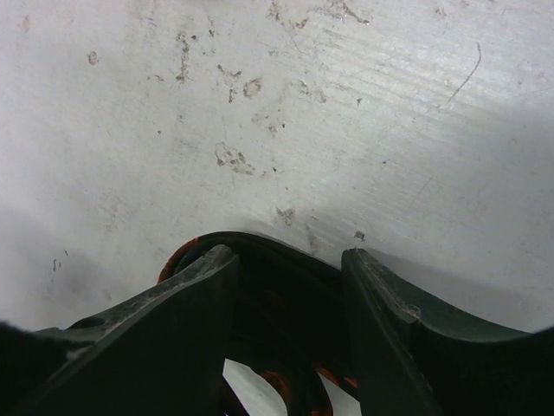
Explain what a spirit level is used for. A spirit level is used to check whether a surface is horizontal or vertical.
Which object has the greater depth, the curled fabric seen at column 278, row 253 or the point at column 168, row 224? The point at column 168, row 224 is deeper.
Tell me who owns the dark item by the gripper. Can't tell from the photo.
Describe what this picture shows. A dark, curved item with orange edges lies between two black gripper fingers on a scuffed, whitish surface.
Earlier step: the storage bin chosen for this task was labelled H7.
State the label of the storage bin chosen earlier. The chosen storage bin was labelled H7.
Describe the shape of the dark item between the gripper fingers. It is a long strip-like form that bends round in a curve.
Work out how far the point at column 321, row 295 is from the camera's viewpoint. Around 153 mm.
